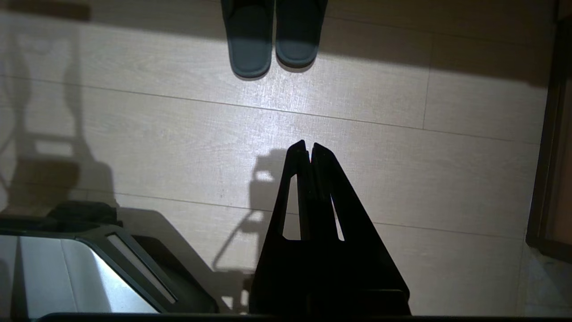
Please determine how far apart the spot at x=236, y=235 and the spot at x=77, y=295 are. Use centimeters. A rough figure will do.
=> 28
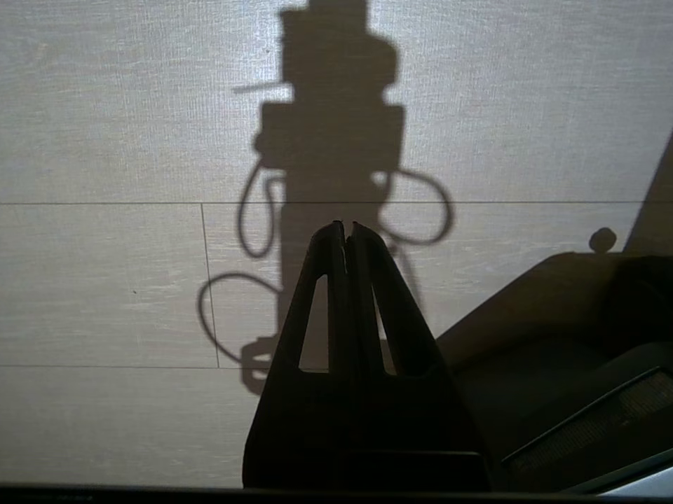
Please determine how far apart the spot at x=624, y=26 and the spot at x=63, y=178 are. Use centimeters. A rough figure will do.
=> 52
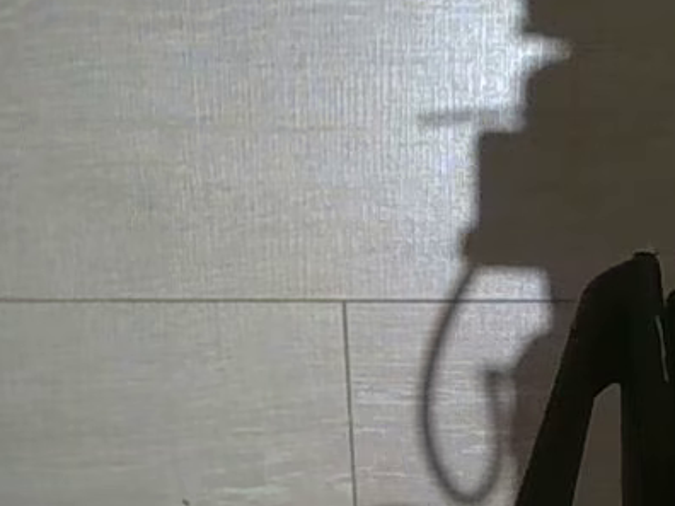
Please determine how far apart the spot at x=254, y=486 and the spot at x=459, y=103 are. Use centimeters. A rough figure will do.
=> 21
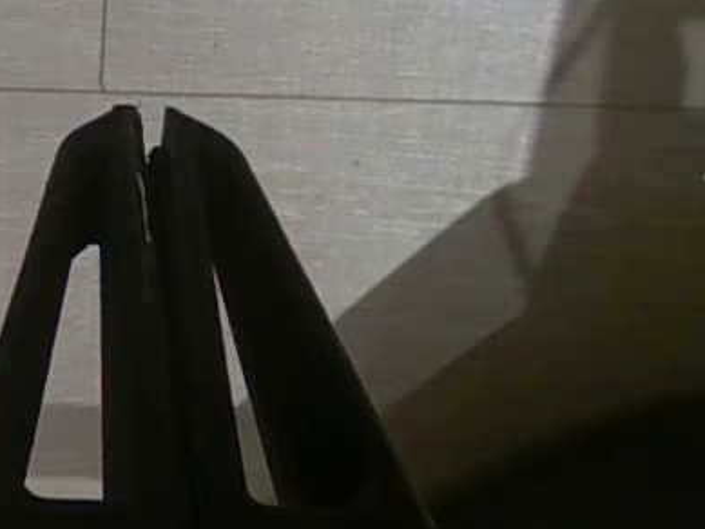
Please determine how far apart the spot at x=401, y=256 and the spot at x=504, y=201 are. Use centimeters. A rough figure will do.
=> 4
